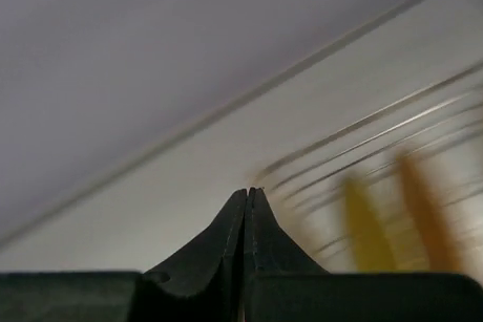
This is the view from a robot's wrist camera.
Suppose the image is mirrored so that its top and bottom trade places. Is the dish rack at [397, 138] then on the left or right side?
right
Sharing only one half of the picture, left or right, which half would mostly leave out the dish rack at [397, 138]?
left
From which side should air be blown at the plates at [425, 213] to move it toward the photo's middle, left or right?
right
